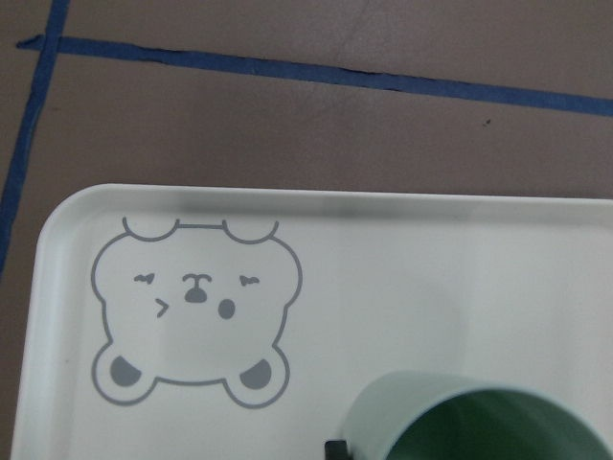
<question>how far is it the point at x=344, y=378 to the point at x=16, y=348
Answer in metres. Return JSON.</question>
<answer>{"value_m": 0.158}</answer>
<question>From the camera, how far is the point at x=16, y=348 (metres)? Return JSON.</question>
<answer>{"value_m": 0.212}</answer>
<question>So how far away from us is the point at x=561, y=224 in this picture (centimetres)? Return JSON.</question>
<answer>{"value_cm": 22.9}</answer>
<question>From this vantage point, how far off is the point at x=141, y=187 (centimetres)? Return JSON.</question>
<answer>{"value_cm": 22.1}</answer>
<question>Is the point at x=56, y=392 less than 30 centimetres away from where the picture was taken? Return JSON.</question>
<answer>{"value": true}</answer>
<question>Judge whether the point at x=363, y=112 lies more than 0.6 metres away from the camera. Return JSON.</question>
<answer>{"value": false}</answer>
